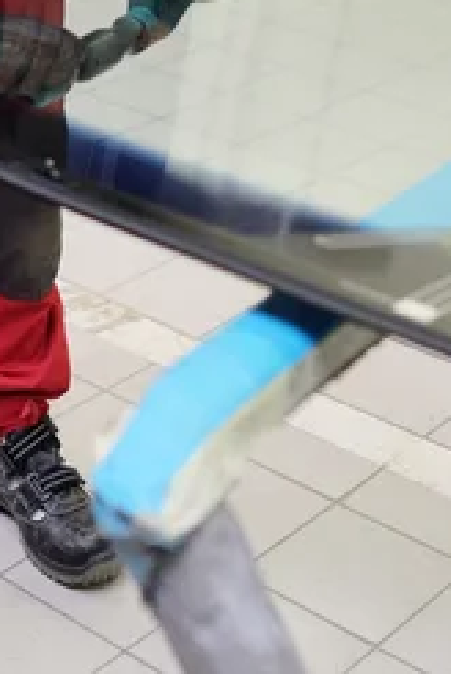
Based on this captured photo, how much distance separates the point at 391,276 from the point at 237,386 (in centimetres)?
10

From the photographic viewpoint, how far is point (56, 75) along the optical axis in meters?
1.07

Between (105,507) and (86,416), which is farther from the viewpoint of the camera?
(86,416)

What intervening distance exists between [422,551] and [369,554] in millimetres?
61

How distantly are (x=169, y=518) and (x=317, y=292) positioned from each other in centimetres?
13

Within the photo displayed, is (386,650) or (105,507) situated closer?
(105,507)

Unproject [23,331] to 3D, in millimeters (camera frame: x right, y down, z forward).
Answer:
(-225, -6, 1787)

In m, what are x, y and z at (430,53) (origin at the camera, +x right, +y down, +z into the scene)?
(0.16, -0.22, 1.24)

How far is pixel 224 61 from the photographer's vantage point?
46.8 inches

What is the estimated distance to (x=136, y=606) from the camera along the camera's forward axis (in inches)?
68.0

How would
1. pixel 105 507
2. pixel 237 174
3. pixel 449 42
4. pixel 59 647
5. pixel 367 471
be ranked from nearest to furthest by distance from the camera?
1. pixel 105 507
2. pixel 237 174
3. pixel 449 42
4. pixel 59 647
5. pixel 367 471

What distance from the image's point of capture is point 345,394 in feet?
6.97

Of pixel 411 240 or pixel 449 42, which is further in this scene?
pixel 449 42

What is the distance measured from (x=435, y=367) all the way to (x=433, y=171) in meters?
1.23

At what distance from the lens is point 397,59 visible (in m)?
1.24

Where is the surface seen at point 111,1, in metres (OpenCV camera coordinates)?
(-0.09, -0.26, 1.21)

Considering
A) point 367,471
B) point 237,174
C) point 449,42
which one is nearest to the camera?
point 237,174

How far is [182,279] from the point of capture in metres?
2.38

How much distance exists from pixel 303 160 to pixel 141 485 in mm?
328

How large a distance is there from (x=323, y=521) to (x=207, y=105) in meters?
0.86

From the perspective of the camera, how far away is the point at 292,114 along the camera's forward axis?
3.66 ft

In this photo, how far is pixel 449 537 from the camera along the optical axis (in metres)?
1.86

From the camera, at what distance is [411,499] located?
6.31 feet
